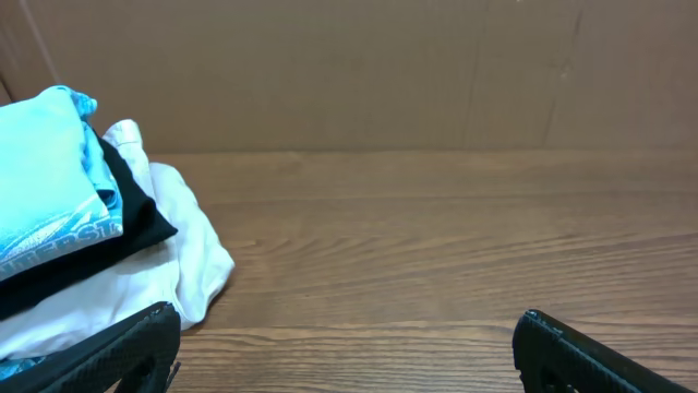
depth at the surface at (115, 224) (millimetres): 238
camera range to the surface at (574, 260) (millimetres): 367
the surface at (596, 74) distance from viewpoint (millimetres): 566
the surface at (574, 260) / the surface at (291, 306) distance (millimetres): 292
the surface at (596, 74)–the surface at (22, 134) distance (millimetres): 730
front-most of the surface at (474, 151), the surface at (22, 134): surface at (22, 134)
further back: the surface at (183, 157) or the surface at (291, 306): surface at (183, 157)
